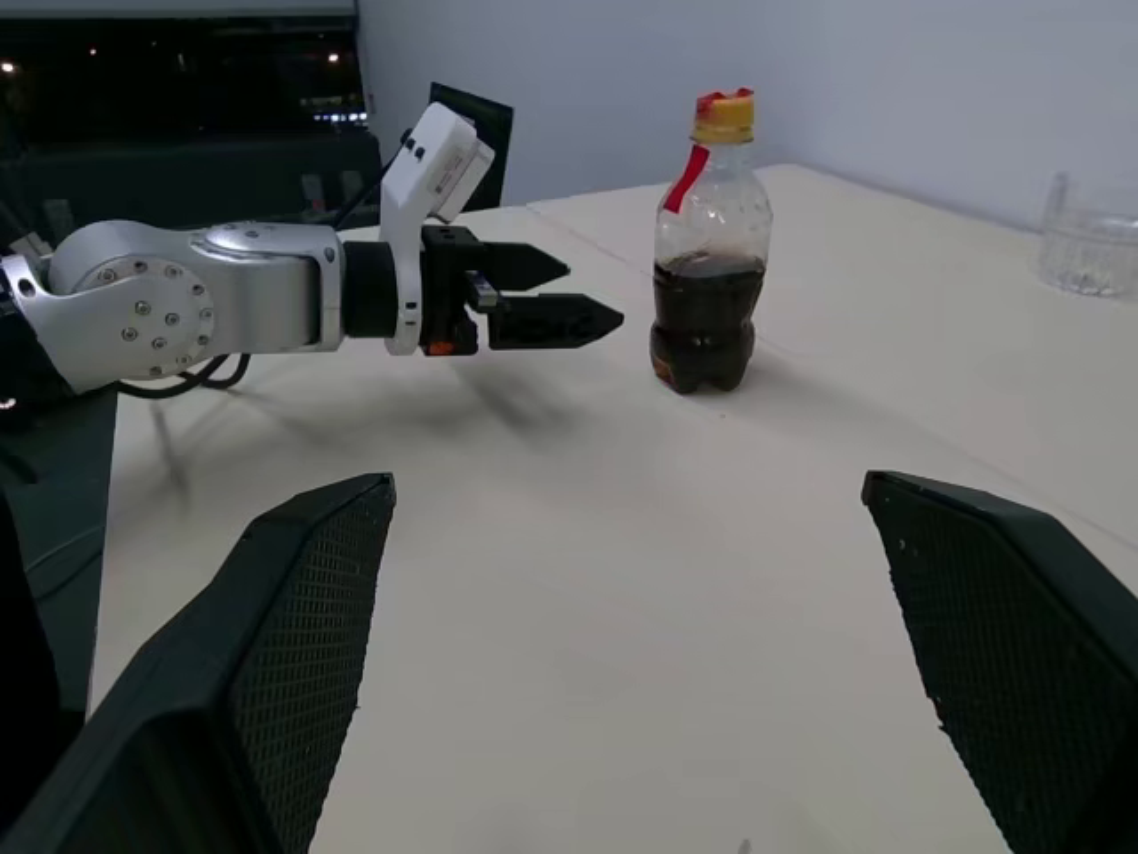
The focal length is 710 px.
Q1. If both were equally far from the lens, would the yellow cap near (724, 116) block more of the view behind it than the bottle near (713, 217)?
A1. no

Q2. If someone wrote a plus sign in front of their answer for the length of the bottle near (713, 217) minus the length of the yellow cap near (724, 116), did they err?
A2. no

